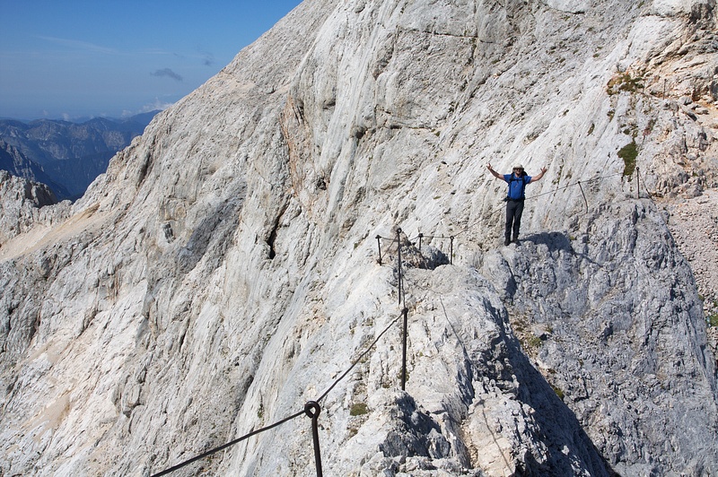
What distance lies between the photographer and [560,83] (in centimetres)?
1664

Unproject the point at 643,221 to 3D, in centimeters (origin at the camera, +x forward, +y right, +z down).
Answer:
(1013, 563, -35)

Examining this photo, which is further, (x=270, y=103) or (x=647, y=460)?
(x=270, y=103)

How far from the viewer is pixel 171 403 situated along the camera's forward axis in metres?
27.3

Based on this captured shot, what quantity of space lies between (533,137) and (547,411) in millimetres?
8920

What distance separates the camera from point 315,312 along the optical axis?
45.8ft

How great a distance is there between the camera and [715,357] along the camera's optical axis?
9.13 meters

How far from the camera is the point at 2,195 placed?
201ft

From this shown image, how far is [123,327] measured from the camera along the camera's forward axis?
1634 inches

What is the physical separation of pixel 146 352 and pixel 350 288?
28.0 metres

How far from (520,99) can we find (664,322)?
418 inches

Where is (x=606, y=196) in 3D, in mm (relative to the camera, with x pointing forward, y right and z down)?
(10656, 5136, -867)

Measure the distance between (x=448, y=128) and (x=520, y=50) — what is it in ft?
13.2

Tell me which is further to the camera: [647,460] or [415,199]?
[415,199]

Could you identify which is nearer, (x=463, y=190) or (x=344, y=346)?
(x=344, y=346)

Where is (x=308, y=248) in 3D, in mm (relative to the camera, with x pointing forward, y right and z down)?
(26625, -2632, 536)

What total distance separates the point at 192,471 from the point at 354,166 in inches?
558

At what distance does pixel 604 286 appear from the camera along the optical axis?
9.93 meters

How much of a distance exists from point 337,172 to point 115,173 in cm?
4208

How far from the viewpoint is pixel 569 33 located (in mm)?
18312

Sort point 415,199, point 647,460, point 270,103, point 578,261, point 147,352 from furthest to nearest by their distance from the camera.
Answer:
point 270,103, point 147,352, point 415,199, point 578,261, point 647,460

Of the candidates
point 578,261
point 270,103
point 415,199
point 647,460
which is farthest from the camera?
point 270,103

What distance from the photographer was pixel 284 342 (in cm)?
1519
